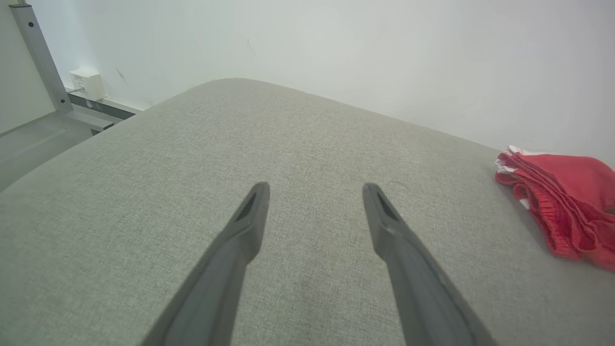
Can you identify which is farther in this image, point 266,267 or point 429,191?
point 429,191

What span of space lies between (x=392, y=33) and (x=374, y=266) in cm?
52.3

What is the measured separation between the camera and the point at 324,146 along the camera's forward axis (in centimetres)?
30.0

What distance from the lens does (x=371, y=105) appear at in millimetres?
620

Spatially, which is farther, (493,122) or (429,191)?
(493,122)

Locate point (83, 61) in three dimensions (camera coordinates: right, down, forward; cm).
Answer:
(-75.3, -34.4, 74.8)

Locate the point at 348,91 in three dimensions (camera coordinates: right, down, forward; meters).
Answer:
(0.103, -0.192, 0.615)

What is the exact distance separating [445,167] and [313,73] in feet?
1.38

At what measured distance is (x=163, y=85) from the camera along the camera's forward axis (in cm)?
73.1

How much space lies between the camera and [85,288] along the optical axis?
0.480ft

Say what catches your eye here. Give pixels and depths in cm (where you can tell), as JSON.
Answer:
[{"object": "white box", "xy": [86, 82], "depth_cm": 74.7}, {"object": "grey metal post", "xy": [40, 58]}]

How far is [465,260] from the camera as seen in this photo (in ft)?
0.66

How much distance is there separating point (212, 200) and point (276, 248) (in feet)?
0.25

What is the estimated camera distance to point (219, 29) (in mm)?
602

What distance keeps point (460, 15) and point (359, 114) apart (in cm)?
32.5

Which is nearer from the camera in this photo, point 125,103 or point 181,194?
point 181,194

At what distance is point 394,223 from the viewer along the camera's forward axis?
8.1cm

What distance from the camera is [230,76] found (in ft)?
2.18
